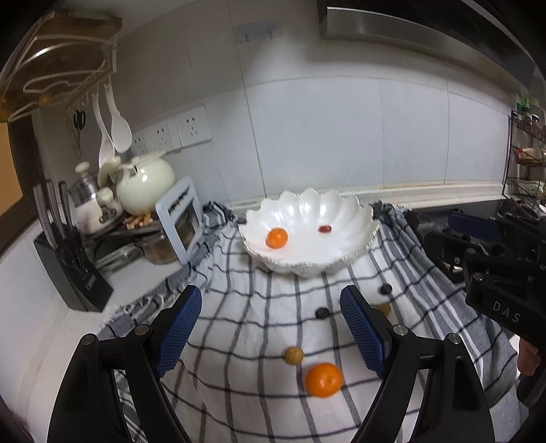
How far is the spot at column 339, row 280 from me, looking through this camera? 0.36 m
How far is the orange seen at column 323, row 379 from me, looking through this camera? 0.19 m
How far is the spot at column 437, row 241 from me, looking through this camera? 0.12 m
